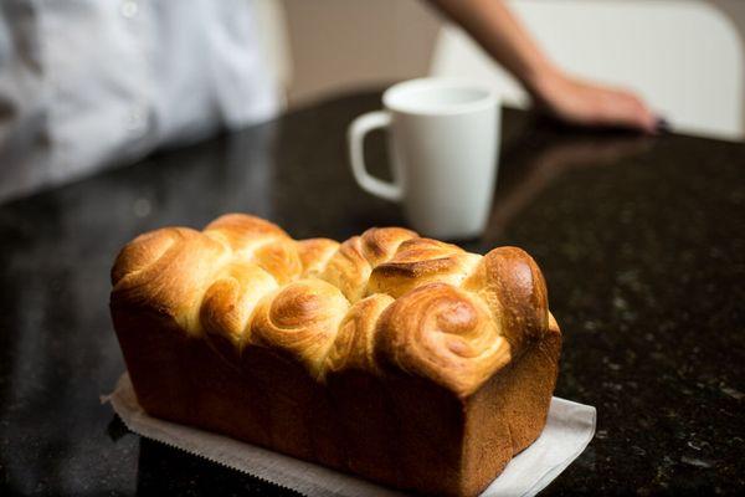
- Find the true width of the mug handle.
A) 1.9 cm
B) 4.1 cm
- B) 4.1 cm
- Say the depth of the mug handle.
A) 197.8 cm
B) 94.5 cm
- B) 94.5 cm
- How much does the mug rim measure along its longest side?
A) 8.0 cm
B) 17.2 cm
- A) 8.0 cm
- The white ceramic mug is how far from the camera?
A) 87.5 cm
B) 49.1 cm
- A) 87.5 cm
